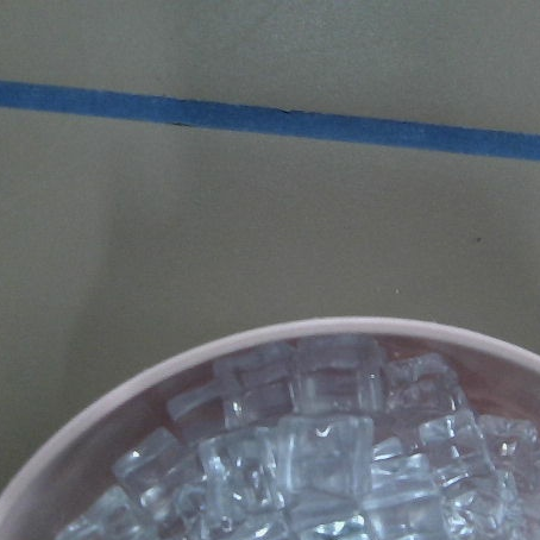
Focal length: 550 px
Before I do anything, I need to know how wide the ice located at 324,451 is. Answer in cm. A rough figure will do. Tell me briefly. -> About 3 cm across.
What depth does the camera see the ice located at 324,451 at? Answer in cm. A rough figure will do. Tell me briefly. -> Roughly 16 cm.
